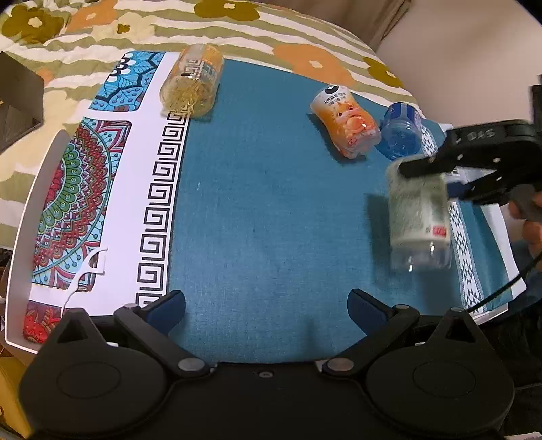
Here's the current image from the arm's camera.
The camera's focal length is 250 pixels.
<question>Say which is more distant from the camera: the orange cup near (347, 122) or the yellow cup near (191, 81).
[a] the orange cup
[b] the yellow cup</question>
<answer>a</answer>
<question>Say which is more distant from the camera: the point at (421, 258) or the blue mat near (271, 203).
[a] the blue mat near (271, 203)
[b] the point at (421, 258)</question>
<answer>a</answer>
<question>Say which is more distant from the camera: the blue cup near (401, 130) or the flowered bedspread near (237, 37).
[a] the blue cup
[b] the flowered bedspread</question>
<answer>b</answer>
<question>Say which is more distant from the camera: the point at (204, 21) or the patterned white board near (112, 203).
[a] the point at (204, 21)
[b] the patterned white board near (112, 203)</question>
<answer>a</answer>
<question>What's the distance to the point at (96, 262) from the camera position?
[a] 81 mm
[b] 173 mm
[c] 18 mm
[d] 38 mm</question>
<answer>b</answer>
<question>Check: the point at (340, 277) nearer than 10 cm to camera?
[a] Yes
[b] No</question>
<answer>b</answer>
